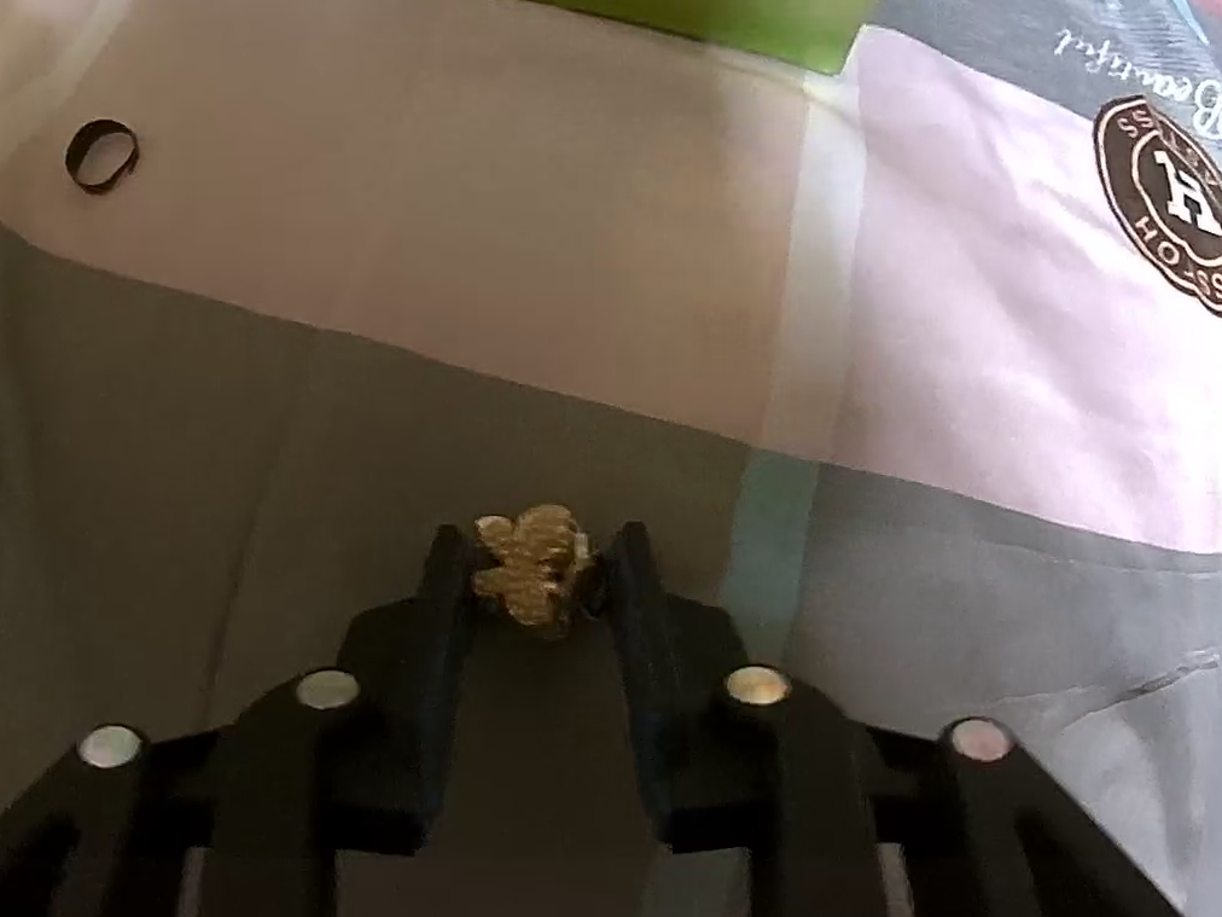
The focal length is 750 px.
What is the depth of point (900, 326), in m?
0.15
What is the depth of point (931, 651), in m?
0.12
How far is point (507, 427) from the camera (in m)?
0.14
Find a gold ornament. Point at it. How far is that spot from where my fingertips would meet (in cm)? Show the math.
Where the fingertips would meet: at (552, 564), depth ≈ 12.9 cm
Gold ornament: at (536, 564), depth ≈ 11.5 cm
Ahead = object depth - fingertip depth = 11.5 - 12.9 = -1.4 cm
Right of the fingertips ≈ -0.3 cm
Down from the fingertips ≈ -0.4 cm
Total distance = sqrt(ahead^2 + right^2 + down^2) = sqrt((-1.4)^2 + (-0.3)^2 + (-0.4)^2) = 1.5 cm
